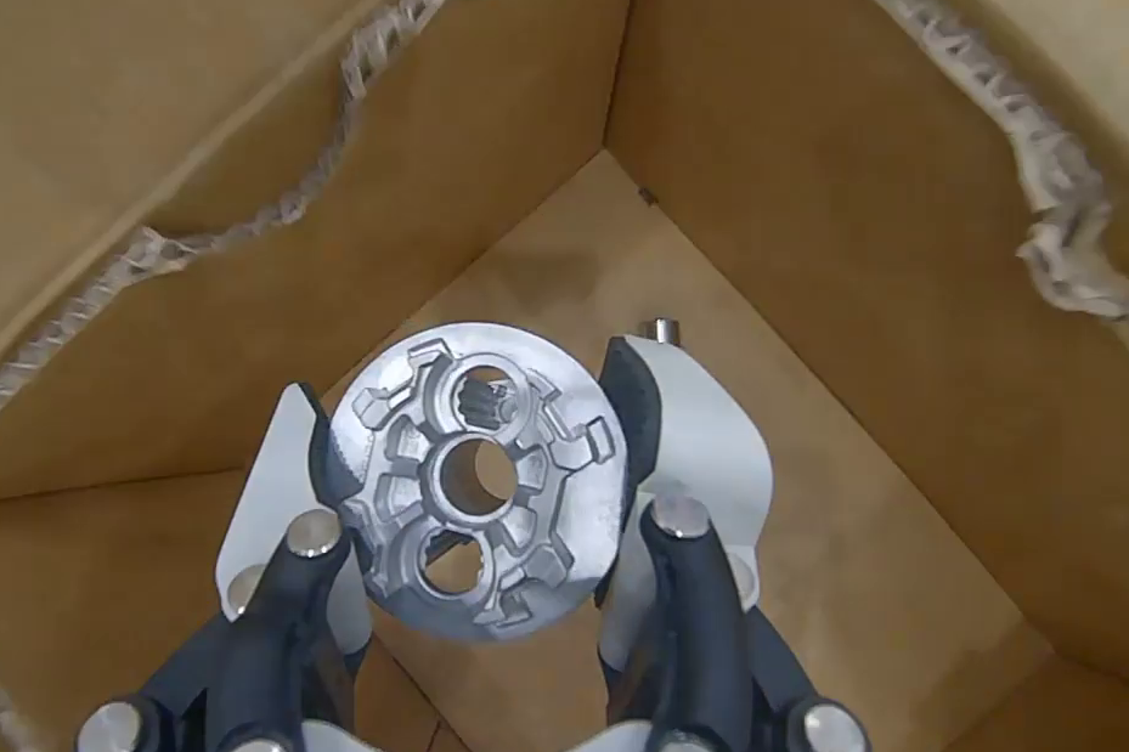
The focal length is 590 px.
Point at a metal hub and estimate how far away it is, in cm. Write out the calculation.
Location: (455, 391)
Edges: (478, 323), (478, 639)
Apparent span = 639 - 323 = 316 px
Real span ≈ 5.6 cm
Depth = focal length × real span / apparent span = 590 × 5.6 / 316 = 10.5 cm
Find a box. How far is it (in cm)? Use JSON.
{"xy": [163, 71], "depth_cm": 10.4}
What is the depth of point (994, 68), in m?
0.100
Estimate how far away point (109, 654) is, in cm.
15.5
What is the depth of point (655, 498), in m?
0.088
